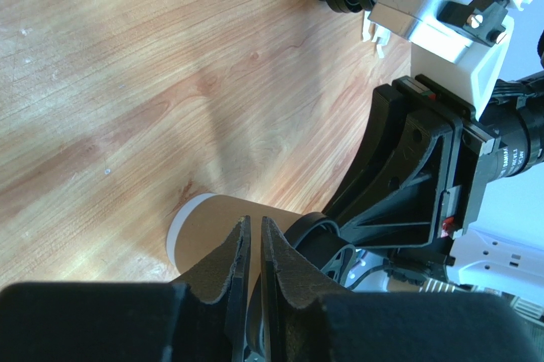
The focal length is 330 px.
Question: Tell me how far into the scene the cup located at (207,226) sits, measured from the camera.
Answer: 20.1 centimetres.

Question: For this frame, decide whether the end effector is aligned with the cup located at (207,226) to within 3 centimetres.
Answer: No.

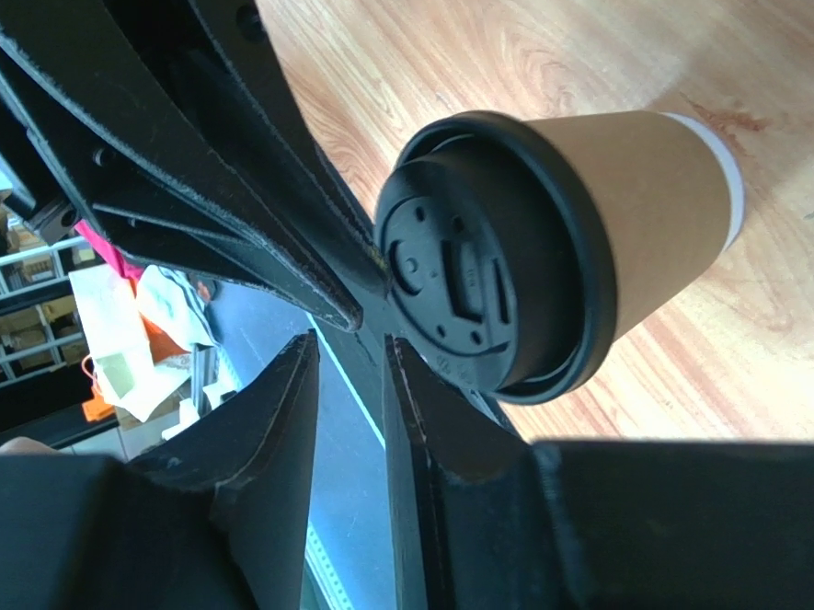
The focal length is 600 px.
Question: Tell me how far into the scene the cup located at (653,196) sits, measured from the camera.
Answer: 15.9 centimetres.

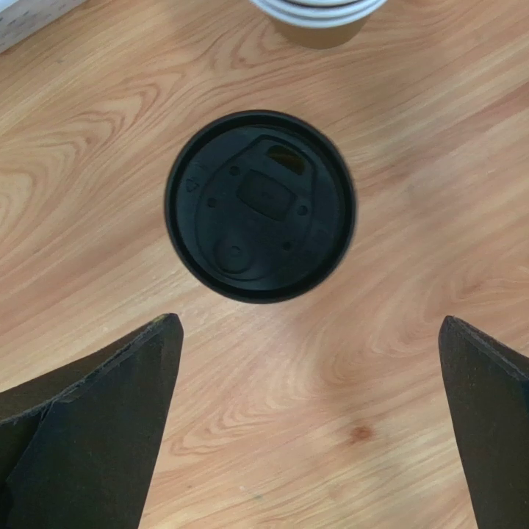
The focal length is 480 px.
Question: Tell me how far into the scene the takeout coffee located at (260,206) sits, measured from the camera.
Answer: 21.1 centimetres.

